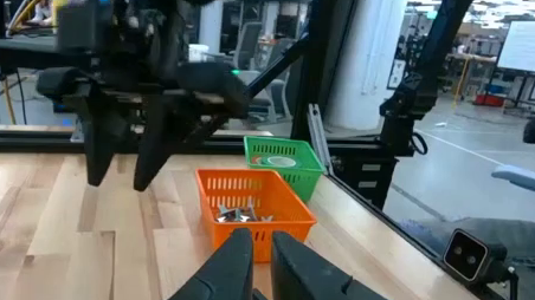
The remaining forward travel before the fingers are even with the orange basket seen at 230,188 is thirty-nine centimetres.
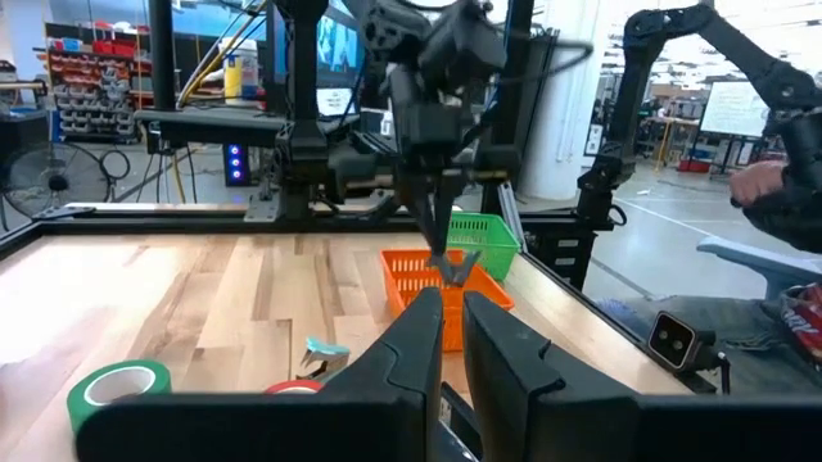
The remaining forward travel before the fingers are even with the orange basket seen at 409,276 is thirty-eight centimetres.
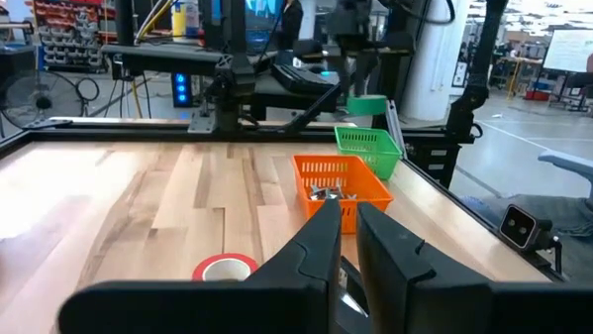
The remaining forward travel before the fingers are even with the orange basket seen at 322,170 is thirty-nine centimetres.
